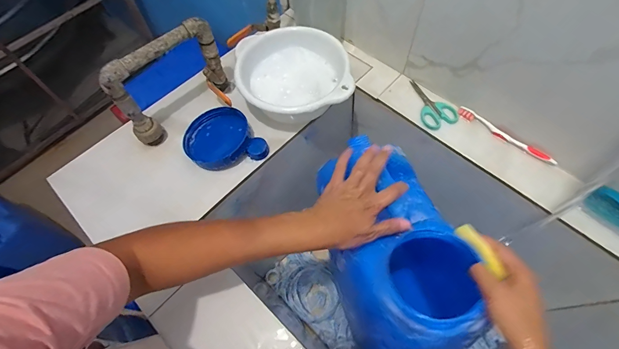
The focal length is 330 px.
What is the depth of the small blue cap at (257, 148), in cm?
59.1
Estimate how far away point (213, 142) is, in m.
0.58
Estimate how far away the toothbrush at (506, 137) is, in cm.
57.5
